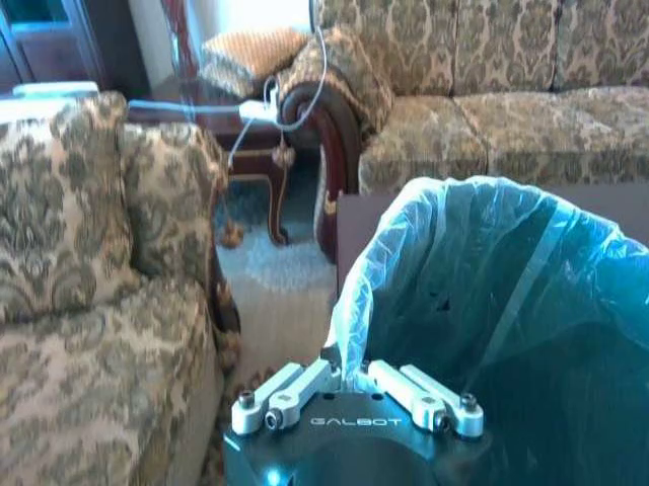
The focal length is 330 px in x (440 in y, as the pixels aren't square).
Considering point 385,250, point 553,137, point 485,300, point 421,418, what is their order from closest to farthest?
point 421,418, point 385,250, point 485,300, point 553,137

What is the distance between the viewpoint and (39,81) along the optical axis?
1815 mm

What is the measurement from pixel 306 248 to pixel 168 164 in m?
0.881

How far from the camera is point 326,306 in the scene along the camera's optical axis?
1452 mm

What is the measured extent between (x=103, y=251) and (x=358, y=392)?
0.889 m

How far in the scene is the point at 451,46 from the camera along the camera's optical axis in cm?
174.0

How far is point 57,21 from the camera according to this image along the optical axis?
5.620 ft

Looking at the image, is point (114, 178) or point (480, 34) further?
point (480, 34)

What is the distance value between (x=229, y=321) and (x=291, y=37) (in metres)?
1.187

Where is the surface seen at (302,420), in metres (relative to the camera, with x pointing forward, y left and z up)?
(0.129, 0.010, -0.052)

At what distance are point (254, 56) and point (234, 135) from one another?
369mm

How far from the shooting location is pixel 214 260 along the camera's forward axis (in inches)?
41.25

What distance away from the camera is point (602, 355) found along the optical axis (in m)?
0.225

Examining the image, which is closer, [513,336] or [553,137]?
[513,336]

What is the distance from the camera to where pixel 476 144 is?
4.539 feet

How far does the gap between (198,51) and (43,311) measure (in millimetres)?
1662

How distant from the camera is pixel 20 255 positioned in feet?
2.599

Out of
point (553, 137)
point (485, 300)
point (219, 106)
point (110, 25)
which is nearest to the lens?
point (485, 300)

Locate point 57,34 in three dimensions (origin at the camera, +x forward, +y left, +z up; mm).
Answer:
(1710, 1420, 816)

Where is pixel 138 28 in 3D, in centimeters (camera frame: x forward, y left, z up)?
(205.8, 120.1, 101.4)

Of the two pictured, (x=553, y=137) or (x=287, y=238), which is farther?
(x=287, y=238)

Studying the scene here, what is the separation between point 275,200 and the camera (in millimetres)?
1620

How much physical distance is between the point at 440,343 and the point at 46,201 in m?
0.956
